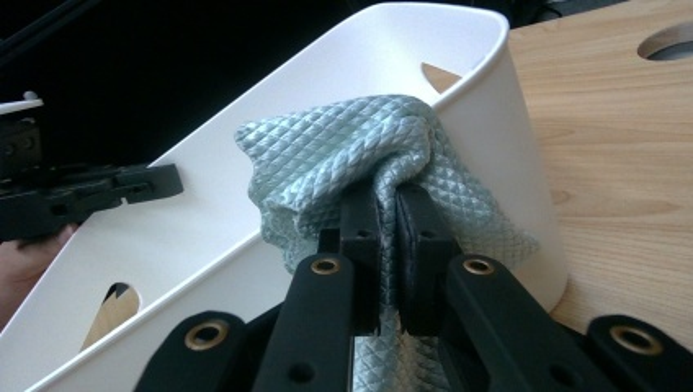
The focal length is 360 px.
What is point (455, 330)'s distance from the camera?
0.232 feet

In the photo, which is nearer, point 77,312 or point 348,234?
point 348,234

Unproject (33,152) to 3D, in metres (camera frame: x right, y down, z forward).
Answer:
(-0.228, -0.031, 0.258)

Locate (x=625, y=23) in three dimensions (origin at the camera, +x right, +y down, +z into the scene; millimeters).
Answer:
(252, -155, 318)

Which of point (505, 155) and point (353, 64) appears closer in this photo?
point (505, 155)

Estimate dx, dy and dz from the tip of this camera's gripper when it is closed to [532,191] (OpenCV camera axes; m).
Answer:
(0.064, -0.008, 0.026)

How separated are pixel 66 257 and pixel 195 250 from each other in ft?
0.276

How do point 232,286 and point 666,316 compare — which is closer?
point 232,286

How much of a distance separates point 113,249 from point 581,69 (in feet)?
1.335

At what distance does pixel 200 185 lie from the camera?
10.89 inches

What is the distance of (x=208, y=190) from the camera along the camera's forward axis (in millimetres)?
280

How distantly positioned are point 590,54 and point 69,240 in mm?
441

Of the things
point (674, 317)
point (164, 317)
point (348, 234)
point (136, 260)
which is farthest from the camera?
point (136, 260)

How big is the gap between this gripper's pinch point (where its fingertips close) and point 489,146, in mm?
43

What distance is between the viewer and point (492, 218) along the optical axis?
0.332 feet

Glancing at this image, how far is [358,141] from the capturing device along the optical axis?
9.4cm

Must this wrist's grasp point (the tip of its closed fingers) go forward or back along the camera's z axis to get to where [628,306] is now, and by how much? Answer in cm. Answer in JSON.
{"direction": "forward", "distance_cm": 5.8}

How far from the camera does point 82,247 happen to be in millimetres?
242

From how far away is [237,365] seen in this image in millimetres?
54

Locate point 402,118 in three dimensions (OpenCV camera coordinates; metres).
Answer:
(0.015, -0.020, 0.092)

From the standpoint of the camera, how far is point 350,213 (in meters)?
0.084

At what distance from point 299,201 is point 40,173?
0.268 m

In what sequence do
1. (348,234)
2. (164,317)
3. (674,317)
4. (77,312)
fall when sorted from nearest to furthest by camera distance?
(348,234)
(164,317)
(674,317)
(77,312)

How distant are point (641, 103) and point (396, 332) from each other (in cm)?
27.2

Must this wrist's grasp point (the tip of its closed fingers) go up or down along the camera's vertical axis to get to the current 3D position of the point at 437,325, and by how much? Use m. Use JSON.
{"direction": "down", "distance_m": 0.022}

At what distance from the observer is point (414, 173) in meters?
0.096

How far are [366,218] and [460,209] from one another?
32 millimetres
